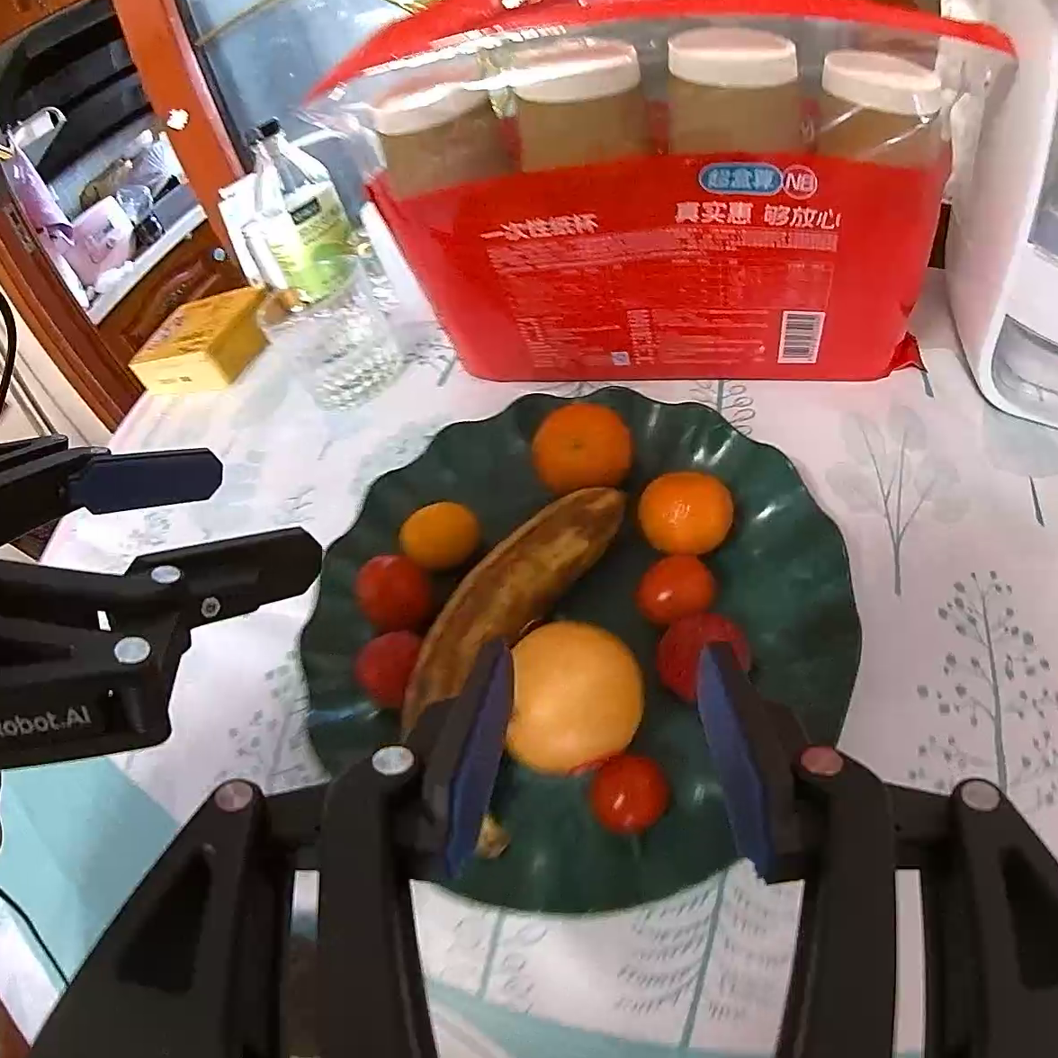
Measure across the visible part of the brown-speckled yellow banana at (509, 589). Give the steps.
Actual size ≈ 12.1 cm
Opposite edges: (403, 696), (612, 487)
Size in pixels = √((612 - 403)² + (696 - 487)²) = 296 px
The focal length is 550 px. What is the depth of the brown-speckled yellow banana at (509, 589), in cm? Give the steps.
Depth = focal length × actual size / size in pixels = 550 × 12.1 / 296 = 22.5 cm
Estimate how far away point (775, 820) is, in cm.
6.8
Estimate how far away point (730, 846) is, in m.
0.155
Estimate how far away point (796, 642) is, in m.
0.201
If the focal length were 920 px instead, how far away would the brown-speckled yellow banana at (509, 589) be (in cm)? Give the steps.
Depth = focal length × actual size / size in pixels = 920 × 12.1 / 296 = 37.6 cm
